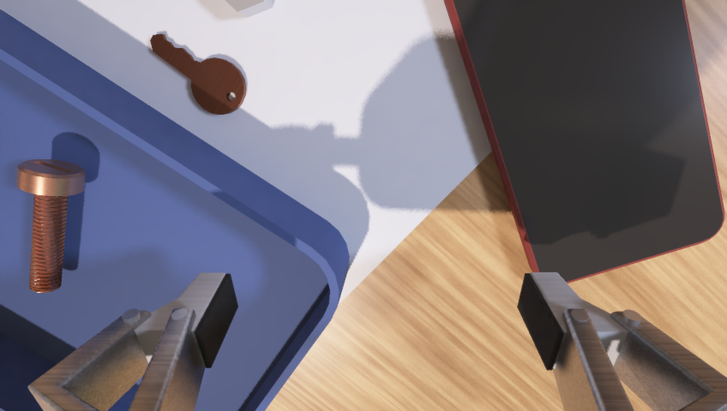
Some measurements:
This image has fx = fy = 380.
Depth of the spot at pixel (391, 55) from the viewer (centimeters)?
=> 15.3 centimeters or so.
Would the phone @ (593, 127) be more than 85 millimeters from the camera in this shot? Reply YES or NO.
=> YES
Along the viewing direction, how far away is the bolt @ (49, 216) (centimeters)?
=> It's about 16.5 centimeters away.
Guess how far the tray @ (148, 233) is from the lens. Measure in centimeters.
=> The camera is 18.0 centimeters from the tray @ (148, 233).
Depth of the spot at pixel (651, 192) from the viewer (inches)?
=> Roughly 5.9 inches from the viewpoint.
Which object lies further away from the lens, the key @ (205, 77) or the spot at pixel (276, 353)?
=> Probably the spot at pixel (276, 353).
